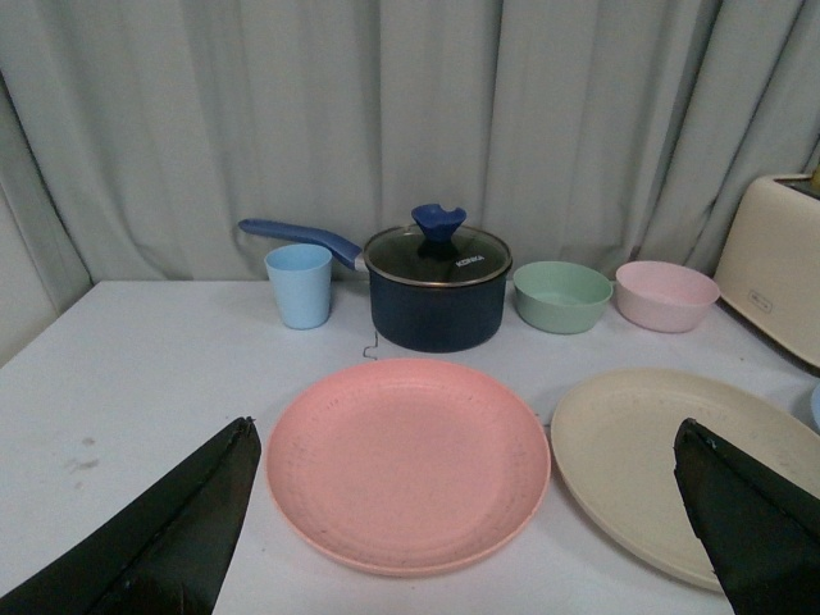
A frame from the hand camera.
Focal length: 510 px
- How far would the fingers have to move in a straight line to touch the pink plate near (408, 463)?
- Close to 34.9 cm.
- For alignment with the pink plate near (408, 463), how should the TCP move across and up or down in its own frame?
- Move the gripper 1.0 cm to the left and 25.7 cm down.
